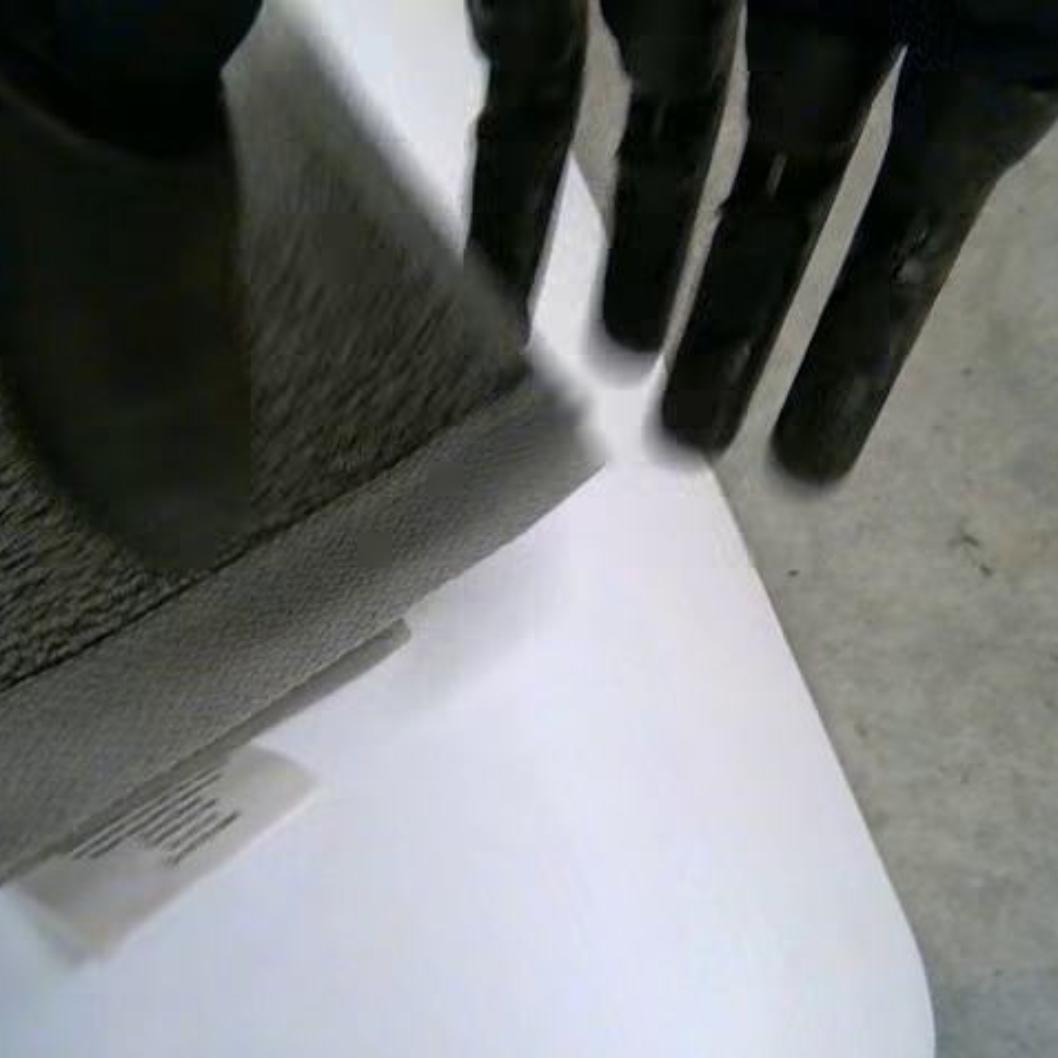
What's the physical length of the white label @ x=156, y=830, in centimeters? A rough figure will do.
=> approx. 6 cm
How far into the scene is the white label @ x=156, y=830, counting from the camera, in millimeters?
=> approx. 151 mm
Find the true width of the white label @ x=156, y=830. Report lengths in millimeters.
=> approx. 16 mm
